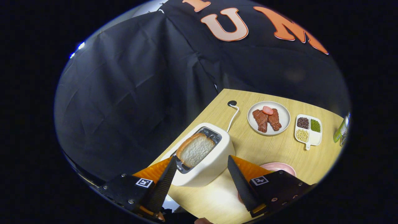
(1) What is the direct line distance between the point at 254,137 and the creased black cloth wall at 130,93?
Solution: about 89cm
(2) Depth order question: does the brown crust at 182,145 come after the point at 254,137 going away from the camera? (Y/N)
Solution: N
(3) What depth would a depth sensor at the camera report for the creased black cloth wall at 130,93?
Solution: about 65cm
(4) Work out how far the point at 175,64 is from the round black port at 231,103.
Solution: about 69cm
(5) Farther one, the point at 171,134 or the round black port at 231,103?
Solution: the point at 171,134
